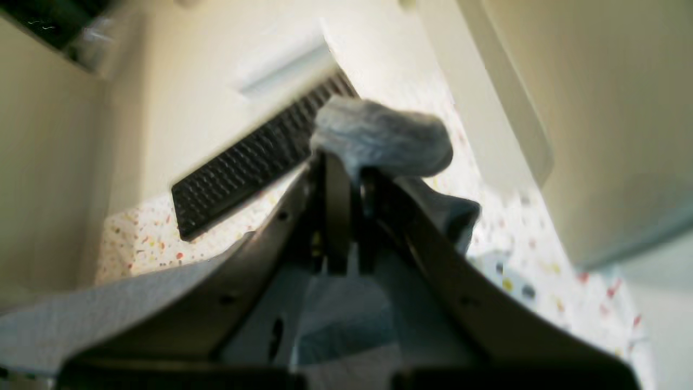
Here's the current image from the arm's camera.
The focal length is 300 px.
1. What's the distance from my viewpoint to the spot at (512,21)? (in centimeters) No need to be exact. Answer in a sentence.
I'd say 46 cm.
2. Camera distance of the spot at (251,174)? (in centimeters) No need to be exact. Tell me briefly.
Roughly 58 cm from the viewpoint.
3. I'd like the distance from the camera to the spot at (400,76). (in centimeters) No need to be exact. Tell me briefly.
Depth: 53 cm.
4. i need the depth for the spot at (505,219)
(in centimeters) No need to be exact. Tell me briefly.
Looks like 39 cm.
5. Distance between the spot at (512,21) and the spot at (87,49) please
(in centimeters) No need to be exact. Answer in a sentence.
The distance is about 145 cm.
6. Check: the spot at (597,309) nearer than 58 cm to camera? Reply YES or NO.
YES
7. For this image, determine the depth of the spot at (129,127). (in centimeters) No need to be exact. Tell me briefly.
Roughly 82 cm from the viewpoint.
